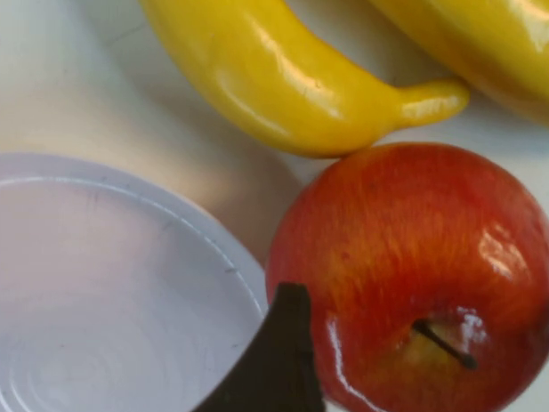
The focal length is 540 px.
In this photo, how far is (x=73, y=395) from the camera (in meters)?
0.212

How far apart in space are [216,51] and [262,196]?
0.203 feet

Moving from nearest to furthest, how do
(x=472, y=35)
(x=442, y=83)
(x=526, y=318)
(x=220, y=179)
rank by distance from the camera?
(x=526, y=318) < (x=472, y=35) < (x=442, y=83) < (x=220, y=179)

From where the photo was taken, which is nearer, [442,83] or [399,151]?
[399,151]

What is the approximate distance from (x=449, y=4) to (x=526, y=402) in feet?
0.515

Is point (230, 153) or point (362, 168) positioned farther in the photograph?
point (230, 153)

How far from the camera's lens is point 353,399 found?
13.1cm

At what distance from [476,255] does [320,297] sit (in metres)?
0.036

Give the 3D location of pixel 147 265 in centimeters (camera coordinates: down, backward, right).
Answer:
(2.2, -19.8, -4.7)

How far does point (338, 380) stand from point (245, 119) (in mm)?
76

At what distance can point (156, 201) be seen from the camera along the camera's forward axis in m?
0.190

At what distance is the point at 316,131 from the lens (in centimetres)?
15.5

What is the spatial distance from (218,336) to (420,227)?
0.352ft

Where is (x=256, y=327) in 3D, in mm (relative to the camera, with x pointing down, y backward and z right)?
(46, -203, -7)

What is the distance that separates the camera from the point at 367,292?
124 millimetres

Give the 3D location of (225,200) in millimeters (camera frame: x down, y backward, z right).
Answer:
(-2, -194, -18)

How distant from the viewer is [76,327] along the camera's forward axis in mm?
205

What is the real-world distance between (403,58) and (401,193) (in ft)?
0.233

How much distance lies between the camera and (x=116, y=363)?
0.684ft

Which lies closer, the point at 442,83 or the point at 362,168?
the point at 362,168

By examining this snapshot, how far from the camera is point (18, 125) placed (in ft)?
0.620

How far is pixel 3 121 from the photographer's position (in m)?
0.189

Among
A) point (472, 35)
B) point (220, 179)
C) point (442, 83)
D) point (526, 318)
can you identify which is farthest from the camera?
point (220, 179)
